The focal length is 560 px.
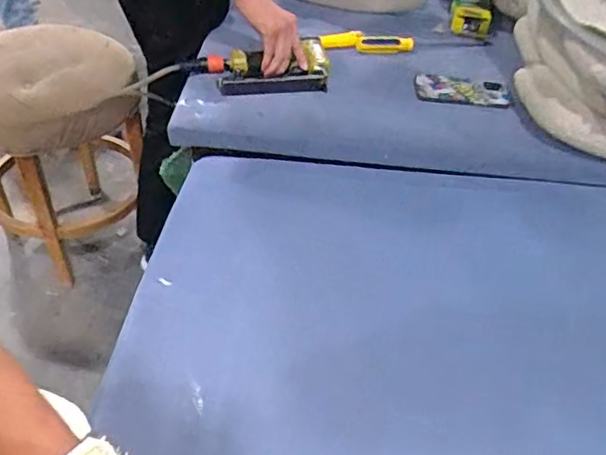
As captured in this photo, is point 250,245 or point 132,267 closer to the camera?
point 250,245

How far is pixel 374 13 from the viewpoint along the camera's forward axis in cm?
121.3

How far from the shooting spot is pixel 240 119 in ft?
2.945

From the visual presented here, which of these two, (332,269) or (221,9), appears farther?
(221,9)

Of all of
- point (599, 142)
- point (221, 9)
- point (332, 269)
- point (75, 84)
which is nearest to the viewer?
point (332, 269)

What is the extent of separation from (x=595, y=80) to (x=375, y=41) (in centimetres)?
42.8

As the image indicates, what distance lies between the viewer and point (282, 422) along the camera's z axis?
583mm

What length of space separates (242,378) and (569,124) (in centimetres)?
61.5

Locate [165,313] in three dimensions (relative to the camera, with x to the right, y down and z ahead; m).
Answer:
(-0.163, 0.102, 0.663)

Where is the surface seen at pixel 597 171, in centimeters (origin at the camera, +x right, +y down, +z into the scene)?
(45.6, -8.7, 87.0)

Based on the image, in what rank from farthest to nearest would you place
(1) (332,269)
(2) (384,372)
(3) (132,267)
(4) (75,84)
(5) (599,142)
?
(3) (132,267)
(4) (75,84)
(5) (599,142)
(1) (332,269)
(2) (384,372)

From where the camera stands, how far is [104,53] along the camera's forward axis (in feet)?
4.550

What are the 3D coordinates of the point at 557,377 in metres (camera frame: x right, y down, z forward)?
(0.297, 0.176, 0.657)

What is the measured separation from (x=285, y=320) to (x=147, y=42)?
864mm

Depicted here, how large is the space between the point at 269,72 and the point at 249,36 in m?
0.186

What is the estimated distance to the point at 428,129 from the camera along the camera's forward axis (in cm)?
91.3

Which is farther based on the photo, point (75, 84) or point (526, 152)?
point (75, 84)

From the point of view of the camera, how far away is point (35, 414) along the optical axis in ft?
0.936

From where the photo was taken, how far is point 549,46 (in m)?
0.928

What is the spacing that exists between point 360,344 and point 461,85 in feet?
1.796

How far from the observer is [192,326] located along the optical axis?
65.3 centimetres

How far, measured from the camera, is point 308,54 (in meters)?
0.995

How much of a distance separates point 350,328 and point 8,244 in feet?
4.659
